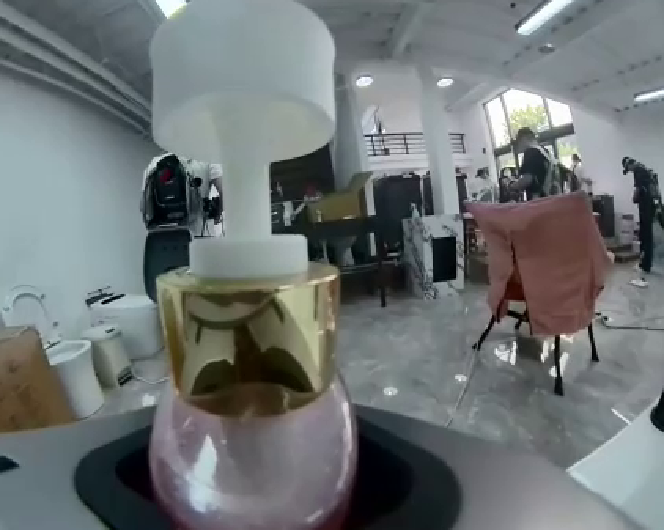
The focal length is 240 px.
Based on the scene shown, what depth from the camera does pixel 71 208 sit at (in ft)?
4.394

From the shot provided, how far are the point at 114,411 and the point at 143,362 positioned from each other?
2.037 feet

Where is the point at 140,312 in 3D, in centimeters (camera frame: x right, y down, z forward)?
(-149.7, 36.4, 146.1)

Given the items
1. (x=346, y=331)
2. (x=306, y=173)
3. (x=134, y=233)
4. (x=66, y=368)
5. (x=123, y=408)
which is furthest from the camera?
(x=306, y=173)

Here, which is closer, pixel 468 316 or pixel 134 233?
pixel 468 316

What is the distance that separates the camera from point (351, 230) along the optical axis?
2256mm

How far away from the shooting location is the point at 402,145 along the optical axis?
8.589 meters

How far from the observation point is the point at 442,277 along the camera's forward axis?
239.8 cm

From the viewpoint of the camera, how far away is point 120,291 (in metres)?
1.932

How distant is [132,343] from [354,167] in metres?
3.160

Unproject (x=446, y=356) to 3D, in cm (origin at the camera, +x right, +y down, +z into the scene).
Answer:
(71.3, 53.5, 138.4)

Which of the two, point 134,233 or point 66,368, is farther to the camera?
point 134,233

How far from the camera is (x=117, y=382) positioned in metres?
1.041

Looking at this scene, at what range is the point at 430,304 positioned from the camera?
2.241m

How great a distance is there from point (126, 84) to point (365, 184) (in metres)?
2.914

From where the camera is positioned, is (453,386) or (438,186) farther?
(438,186)

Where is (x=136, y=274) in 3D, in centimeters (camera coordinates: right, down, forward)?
(-235.3, 7.8, 225.5)

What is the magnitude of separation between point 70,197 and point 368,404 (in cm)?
288.0

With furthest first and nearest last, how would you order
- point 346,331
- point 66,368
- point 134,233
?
point 134,233
point 346,331
point 66,368

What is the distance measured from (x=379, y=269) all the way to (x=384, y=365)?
1.128m

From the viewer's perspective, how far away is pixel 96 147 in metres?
1.651

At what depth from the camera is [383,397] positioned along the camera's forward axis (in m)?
1.075

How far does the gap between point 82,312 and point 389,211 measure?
3.463 meters
